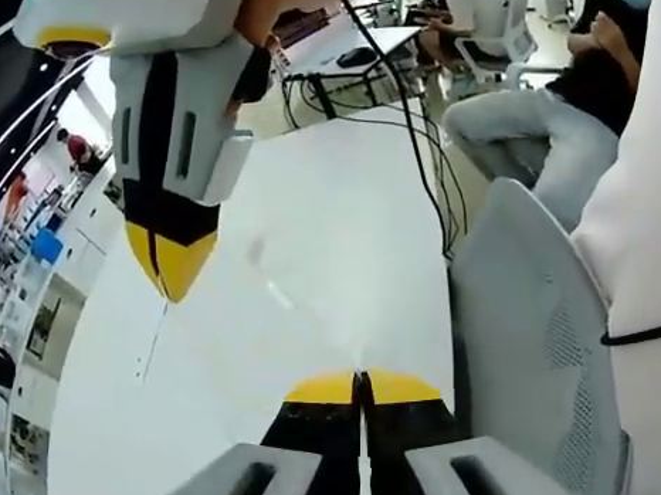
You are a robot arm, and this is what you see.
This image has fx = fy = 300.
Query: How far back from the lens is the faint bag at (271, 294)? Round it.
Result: around 0.49 m
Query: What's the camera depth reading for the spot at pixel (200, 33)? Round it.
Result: around 0.07 m
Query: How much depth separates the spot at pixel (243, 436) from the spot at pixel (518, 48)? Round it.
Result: around 0.82 m
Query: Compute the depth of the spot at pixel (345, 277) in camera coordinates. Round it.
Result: around 0.45 m
